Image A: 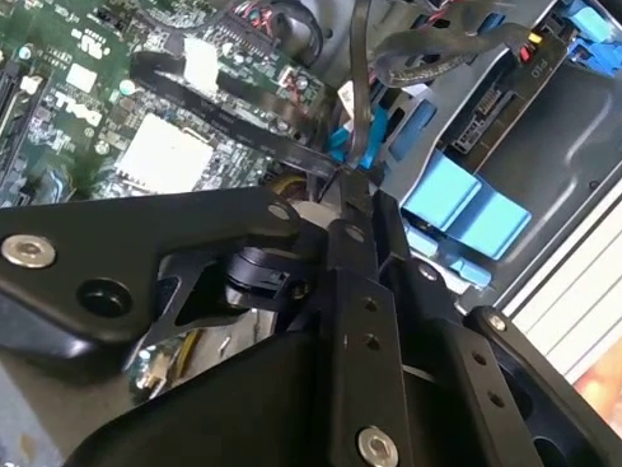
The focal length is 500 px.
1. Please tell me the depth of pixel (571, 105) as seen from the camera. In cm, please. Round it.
24cm.
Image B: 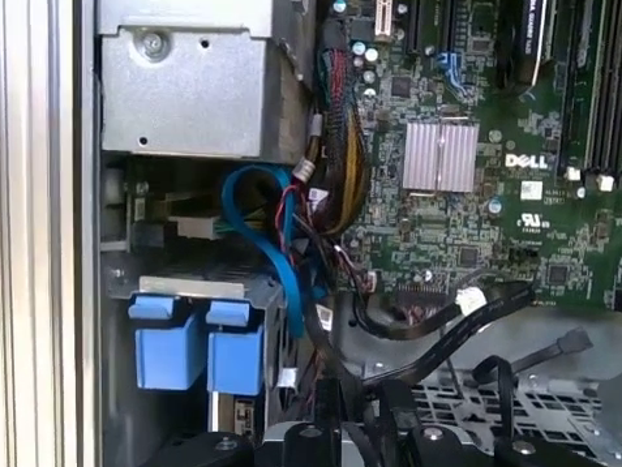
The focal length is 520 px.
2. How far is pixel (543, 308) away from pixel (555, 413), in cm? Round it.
7cm.
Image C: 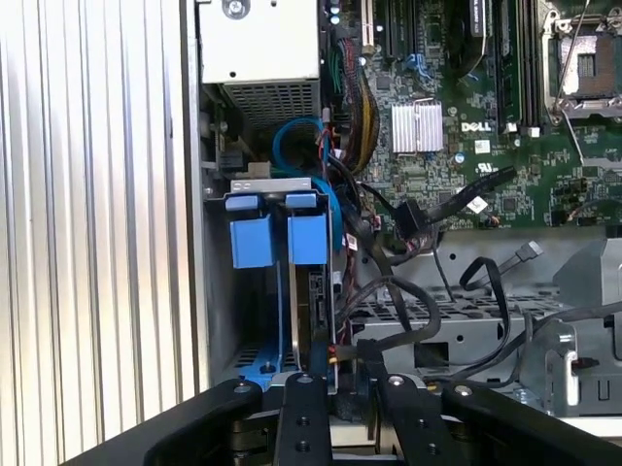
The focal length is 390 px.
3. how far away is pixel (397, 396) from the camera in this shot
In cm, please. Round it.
10cm.
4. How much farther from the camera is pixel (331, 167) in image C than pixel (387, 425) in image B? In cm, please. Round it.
13cm.
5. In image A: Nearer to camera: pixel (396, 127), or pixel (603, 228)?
Pixel (396, 127).
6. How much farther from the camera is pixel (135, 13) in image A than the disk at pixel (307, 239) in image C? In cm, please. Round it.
7cm.
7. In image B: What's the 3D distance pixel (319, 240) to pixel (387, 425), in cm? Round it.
14cm.
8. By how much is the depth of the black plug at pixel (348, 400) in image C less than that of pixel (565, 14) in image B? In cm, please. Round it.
8cm.
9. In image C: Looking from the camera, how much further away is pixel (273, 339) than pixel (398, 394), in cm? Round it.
20cm.
